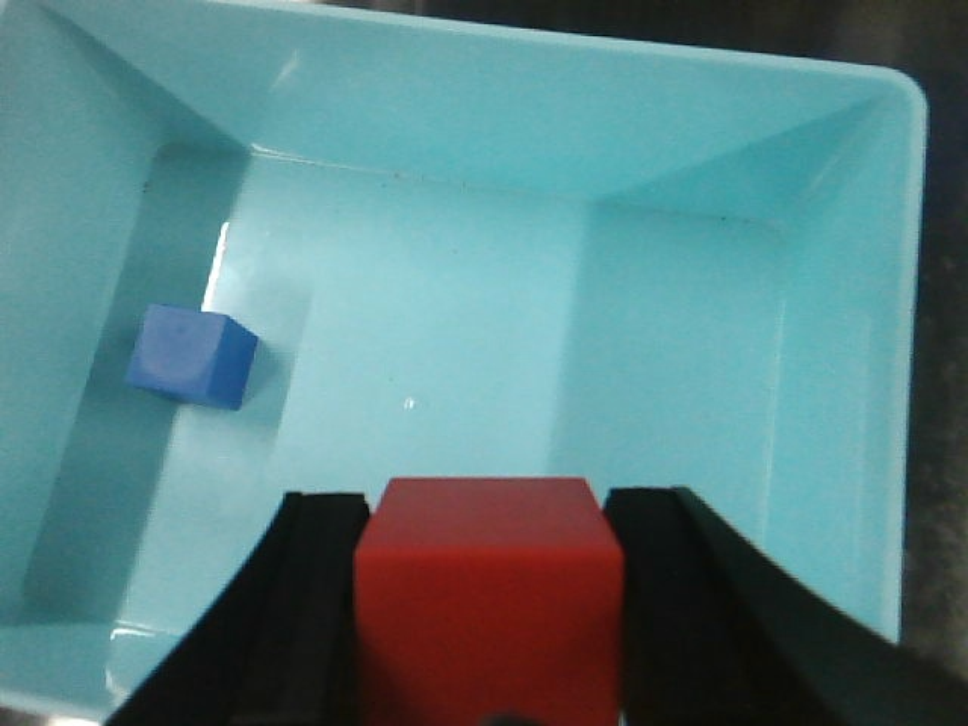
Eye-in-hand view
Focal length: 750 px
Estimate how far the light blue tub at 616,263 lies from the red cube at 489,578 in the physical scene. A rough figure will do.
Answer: 27 centimetres
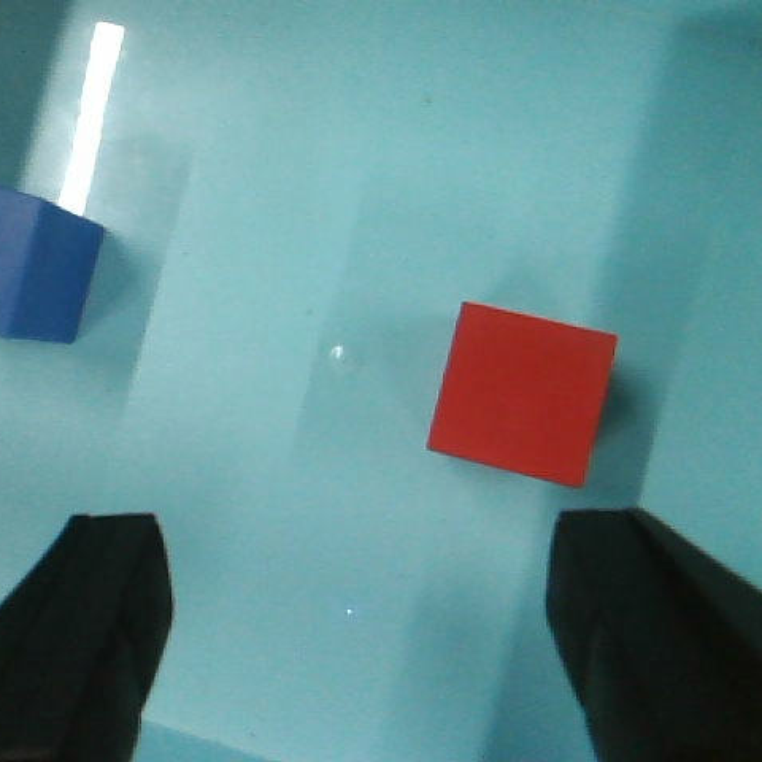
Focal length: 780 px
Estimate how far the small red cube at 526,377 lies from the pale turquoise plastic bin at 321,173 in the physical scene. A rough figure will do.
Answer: 9 centimetres
